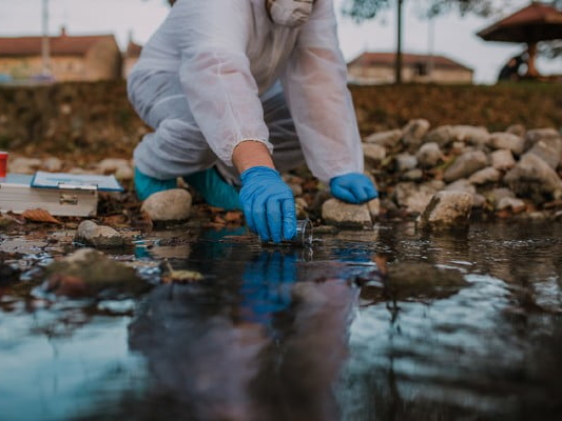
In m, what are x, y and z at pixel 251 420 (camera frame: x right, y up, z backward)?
(-0.03, -0.25, -0.74)

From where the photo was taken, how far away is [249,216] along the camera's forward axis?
202 centimetres

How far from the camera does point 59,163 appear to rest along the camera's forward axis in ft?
17.0

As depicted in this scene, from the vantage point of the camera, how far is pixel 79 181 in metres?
2.79

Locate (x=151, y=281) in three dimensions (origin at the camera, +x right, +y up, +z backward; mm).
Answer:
(-302, -166, -1446)

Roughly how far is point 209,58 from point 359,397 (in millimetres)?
1702

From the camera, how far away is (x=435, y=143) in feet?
15.1

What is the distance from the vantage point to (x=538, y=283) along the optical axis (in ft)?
4.98

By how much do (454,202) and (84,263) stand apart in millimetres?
1829

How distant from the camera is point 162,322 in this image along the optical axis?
1123 millimetres

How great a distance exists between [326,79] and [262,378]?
6.99ft

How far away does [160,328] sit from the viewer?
109 cm

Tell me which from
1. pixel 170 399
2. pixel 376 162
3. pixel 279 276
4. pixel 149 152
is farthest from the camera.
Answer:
pixel 376 162

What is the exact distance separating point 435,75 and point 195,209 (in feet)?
136

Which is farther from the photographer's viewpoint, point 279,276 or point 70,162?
point 70,162

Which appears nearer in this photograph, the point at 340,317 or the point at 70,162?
the point at 340,317

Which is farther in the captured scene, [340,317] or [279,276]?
[279,276]

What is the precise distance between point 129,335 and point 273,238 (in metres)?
1.00

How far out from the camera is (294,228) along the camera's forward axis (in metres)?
2.03

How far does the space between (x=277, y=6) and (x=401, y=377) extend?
6.24 ft

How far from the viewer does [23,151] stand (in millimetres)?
7102

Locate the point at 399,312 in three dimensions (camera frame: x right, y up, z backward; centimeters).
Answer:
(23, -20, -124)

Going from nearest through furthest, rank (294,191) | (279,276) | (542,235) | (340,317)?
1. (340,317)
2. (279,276)
3. (542,235)
4. (294,191)
